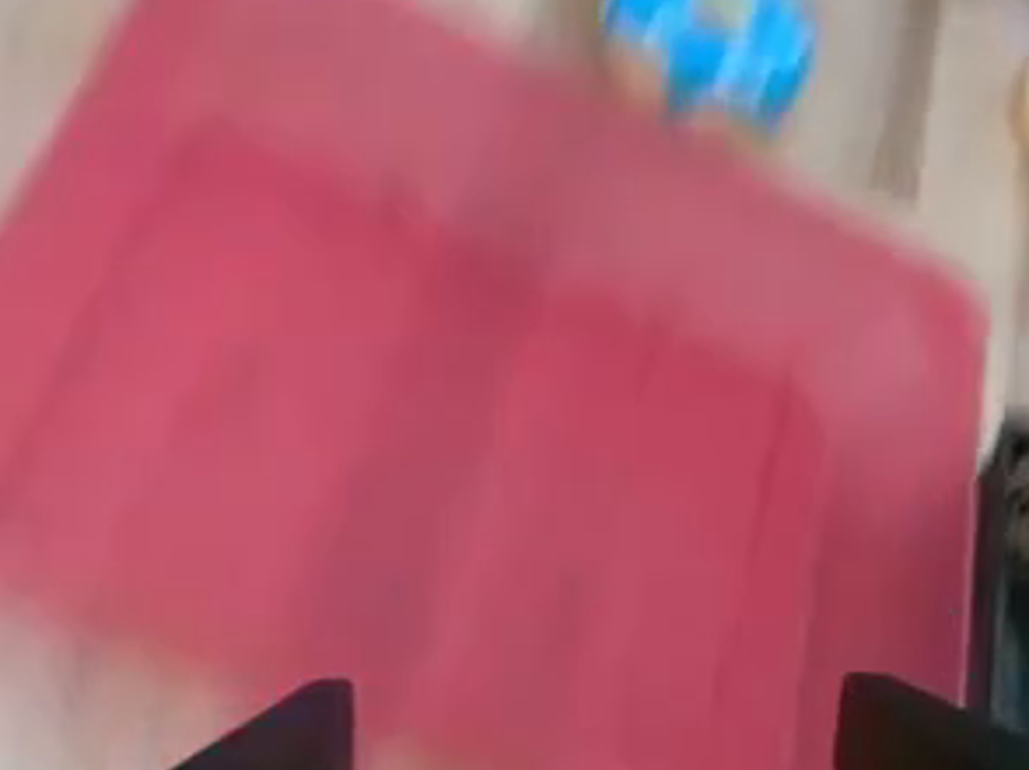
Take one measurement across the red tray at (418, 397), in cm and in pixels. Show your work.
Actual size ≈ 18.0 cm
Edge pixels: (361, 691), (622, 106)
Size in pixels = sqrt((622 - 361)^2 + (691 - 106)^2) = 641 px
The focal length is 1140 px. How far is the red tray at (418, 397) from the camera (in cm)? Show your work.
Distance from the camera = focal length * actual size / size in pixels = 1140 * 18.0 / 641 = 32.0 cm
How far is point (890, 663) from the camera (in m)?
0.316
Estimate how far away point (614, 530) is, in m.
0.347
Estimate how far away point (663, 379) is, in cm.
37.5
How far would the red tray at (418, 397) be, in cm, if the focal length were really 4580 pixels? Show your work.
Distance from the camera = focal length * actual size / size in pixels = 4580 * 18.0 / 641 = 128.6 cm
